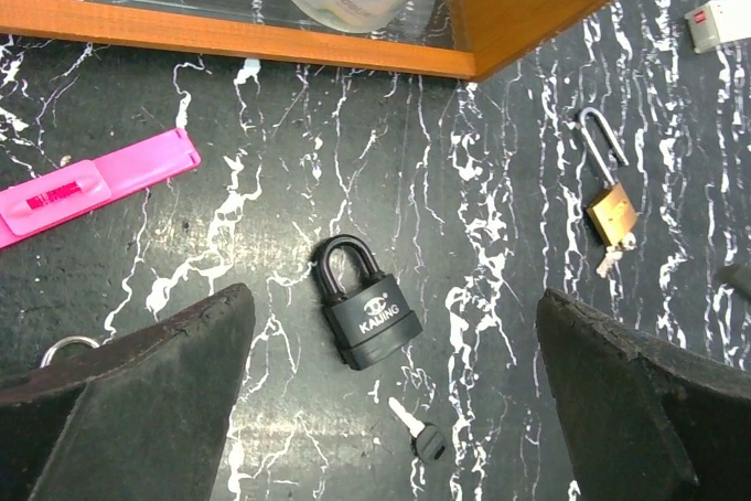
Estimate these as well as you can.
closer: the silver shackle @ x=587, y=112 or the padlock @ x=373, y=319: the padlock
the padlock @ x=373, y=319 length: 88 millimeters
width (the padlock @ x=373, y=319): 54 millimeters
